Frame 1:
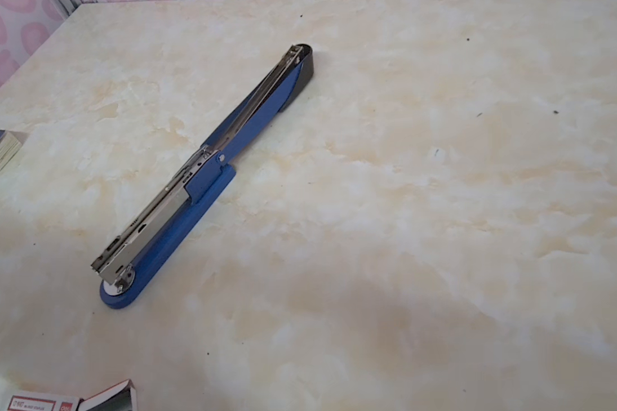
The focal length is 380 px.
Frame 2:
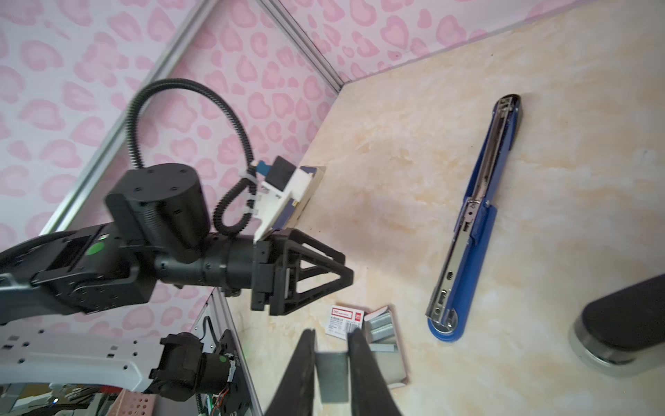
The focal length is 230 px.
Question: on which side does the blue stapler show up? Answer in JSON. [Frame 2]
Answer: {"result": "right"}

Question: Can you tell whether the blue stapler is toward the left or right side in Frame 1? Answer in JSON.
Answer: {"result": "left"}

